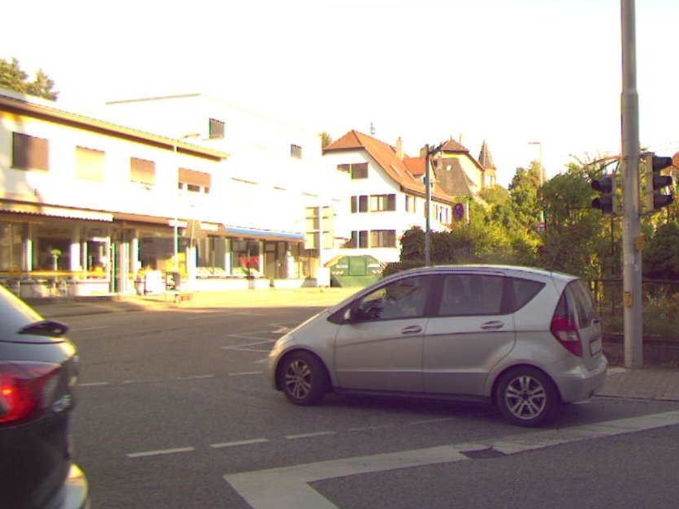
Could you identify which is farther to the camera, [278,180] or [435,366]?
[278,180]

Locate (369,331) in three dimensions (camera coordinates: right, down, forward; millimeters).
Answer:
(341, 789, 8555)

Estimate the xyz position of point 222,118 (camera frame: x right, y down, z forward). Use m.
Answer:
(-6.33, -7.24, 45.75)

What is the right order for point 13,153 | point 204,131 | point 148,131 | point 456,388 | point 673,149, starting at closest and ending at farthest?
point 456,388
point 13,153
point 148,131
point 204,131
point 673,149

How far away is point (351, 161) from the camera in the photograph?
232 ft

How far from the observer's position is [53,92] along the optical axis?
7064 centimetres

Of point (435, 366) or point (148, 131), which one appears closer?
point (435, 366)

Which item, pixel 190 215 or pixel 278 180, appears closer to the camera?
pixel 190 215

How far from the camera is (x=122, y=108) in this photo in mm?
45624

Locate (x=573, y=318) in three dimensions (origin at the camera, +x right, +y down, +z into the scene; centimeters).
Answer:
(233, 61, 774)

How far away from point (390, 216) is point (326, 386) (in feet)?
199

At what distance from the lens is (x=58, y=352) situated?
275 cm

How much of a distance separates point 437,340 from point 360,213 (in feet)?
204

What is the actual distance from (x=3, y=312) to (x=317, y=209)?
40.4 m

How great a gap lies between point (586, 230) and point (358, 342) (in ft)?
35.8

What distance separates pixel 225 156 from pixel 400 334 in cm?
3541

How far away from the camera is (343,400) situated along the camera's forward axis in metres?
9.17

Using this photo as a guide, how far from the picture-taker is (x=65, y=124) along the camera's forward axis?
33.7 m

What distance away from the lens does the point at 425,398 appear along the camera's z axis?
826cm

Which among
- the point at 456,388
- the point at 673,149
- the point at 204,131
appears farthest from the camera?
the point at 673,149

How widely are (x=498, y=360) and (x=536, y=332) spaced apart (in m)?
0.47

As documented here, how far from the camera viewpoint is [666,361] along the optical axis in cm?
1142

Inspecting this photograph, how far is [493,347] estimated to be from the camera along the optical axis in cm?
791
